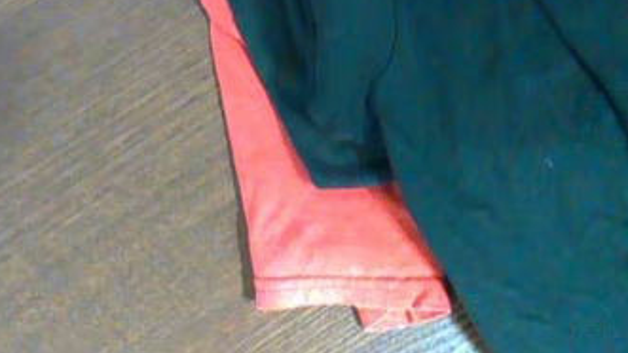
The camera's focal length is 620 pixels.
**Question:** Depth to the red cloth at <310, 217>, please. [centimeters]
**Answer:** 30.1

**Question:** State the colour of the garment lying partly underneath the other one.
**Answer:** It is a coral red or pinkish-red colour.

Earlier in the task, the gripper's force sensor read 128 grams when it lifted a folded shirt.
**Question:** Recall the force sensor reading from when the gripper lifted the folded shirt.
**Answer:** 128 grams.

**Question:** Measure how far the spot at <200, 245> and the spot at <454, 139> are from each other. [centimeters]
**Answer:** 13.4

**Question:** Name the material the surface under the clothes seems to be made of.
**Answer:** Wood or wood-effect laminate.

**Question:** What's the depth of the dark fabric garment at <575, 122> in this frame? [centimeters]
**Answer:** 28.7

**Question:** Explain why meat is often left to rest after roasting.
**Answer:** Resting lets the juices redistribute so the meat stays moist when it is cut.

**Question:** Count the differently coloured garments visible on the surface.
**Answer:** Two garments.

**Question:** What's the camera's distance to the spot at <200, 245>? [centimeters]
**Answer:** 30.8

